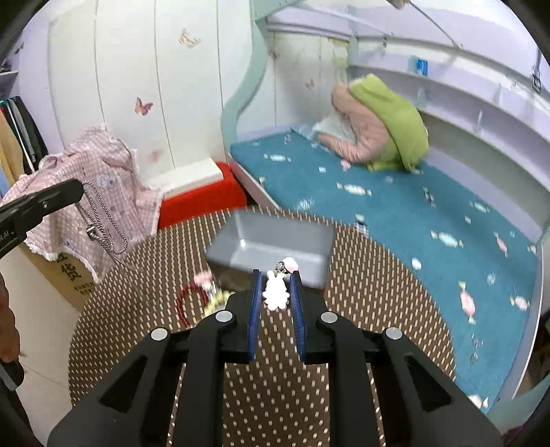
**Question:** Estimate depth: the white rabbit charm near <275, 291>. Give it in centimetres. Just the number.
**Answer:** 11.6

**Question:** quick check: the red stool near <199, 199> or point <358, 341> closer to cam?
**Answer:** point <358, 341>

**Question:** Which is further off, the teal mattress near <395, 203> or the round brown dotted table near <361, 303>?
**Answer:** teal mattress

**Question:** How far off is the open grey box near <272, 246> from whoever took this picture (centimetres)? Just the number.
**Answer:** 32.7

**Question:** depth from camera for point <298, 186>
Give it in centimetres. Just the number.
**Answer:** 98.6

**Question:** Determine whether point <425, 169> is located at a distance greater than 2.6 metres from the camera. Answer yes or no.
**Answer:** no

